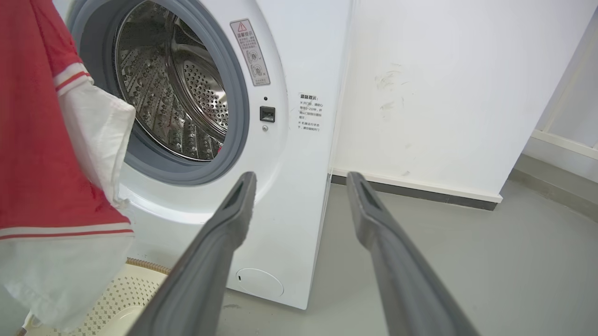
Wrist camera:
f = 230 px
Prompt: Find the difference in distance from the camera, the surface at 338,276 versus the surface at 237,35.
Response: Approximately 14.0 inches

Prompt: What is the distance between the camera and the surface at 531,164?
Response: Approximately 47.0 inches

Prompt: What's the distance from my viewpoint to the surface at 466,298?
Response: Approximately 23.6 inches

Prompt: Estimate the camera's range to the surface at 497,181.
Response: Approximately 33.9 inches

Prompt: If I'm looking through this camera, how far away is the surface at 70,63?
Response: Approximately 7.8 inches

